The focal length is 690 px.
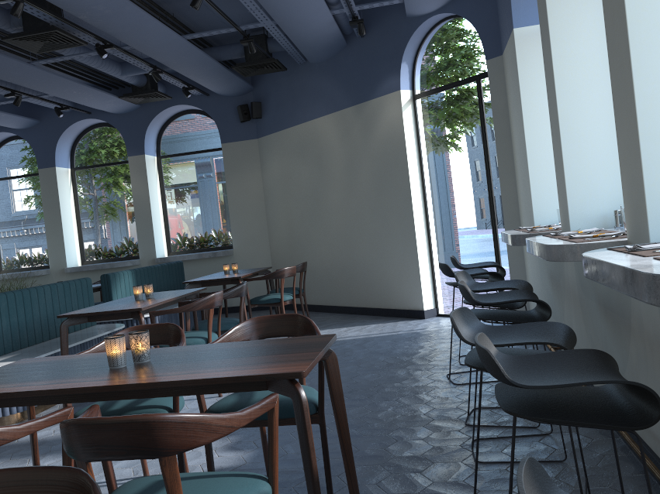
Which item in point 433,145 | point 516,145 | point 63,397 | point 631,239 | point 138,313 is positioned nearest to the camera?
point 63,397

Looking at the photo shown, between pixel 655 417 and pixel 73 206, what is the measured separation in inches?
446

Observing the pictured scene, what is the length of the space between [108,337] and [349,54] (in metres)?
6.74

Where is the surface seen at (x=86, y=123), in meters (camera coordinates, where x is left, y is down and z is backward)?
(4.09, -2.08, -11.38)

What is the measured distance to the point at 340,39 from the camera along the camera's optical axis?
327 inches

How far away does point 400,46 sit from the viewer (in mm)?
7895

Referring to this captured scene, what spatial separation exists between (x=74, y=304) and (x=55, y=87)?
3.58m

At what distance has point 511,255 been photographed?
696 centimetres

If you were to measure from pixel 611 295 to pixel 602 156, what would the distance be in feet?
3.87

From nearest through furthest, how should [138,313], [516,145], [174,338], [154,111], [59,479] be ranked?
[59,479] < [174,338] < [138,313] < [516,145] < [154,111]

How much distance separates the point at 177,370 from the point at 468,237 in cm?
568

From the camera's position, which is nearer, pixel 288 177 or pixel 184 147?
pixel 288 177

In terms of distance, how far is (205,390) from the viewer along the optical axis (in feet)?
7.80

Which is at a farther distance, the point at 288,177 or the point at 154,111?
the point at 154,111

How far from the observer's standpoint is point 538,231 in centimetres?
480

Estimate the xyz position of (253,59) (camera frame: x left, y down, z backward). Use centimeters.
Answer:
(101, -247, -895)

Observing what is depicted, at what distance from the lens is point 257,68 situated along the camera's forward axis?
9068mm

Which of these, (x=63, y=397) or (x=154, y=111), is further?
(x=154, y=111)

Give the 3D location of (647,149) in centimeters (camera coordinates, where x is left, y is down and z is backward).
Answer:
(-122, -38, -268)

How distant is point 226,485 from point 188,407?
3103 mm

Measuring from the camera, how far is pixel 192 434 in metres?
1.73

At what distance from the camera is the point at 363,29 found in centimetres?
756

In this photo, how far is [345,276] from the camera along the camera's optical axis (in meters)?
9.22
